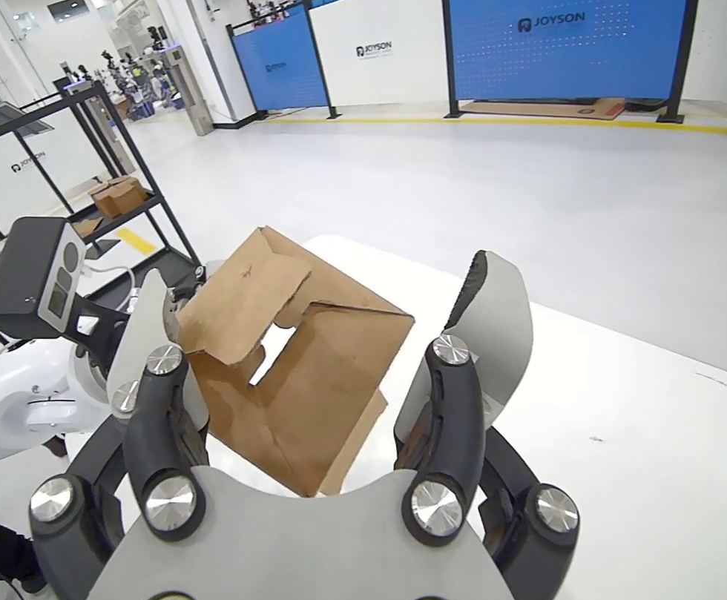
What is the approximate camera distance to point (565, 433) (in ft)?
1.296

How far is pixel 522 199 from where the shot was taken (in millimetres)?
1875

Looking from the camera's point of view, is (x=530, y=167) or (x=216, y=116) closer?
(x=530, y=167)

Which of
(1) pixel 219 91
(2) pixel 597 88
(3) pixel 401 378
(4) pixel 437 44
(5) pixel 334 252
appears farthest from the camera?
(1) pixel 219 91

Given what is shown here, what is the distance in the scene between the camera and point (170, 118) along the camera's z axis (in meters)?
4.607

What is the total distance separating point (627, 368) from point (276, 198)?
2376 mm

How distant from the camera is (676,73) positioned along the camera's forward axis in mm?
2006

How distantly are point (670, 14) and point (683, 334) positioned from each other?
1888 mm

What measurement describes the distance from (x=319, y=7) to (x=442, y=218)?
95.54 inches

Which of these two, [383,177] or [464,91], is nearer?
[383,177]

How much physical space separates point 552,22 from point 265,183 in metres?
2.243

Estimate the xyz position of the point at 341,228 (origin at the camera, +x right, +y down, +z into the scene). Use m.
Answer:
(-0.161, -0.386, 2.003)

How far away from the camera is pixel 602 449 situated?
1.241 feet

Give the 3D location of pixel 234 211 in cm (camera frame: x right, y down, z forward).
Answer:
(-96.8, -62.2, 245.2)

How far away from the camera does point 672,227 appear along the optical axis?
60.31 inches

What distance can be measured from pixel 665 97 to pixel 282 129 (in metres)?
3.222

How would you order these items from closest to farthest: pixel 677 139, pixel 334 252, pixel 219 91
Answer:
1. pixel 334 252
2. pixel 677 139
3. pixel 219 91

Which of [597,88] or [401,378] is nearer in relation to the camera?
[401,378]

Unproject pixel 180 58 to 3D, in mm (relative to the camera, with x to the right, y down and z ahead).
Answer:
(-2066, -2686, 3510)

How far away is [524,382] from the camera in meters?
0.444

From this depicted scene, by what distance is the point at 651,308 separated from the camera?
1.282 m

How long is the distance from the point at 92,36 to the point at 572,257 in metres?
5.881

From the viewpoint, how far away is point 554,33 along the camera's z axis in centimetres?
218.7
